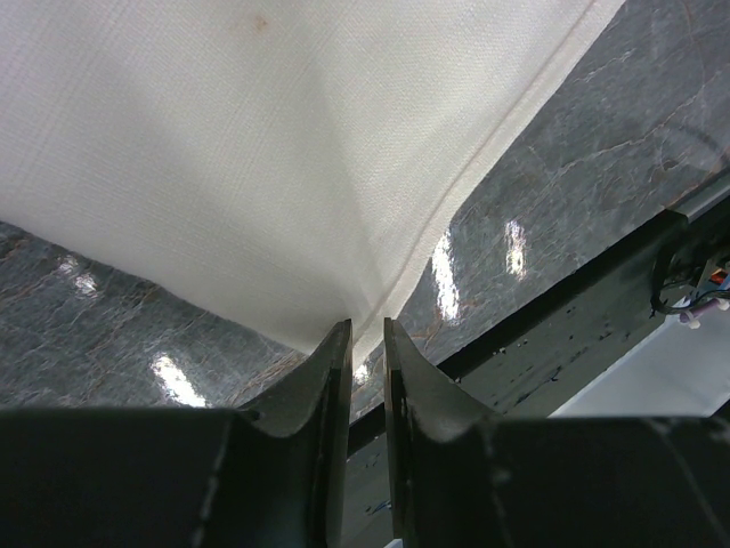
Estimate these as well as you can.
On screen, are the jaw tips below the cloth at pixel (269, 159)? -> Yes.
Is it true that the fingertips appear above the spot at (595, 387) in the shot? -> Yes.
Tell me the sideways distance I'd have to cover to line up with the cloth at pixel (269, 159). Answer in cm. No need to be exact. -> Left: 3 cm.
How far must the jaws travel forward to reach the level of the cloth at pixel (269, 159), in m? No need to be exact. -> Approx. 0.03 m.
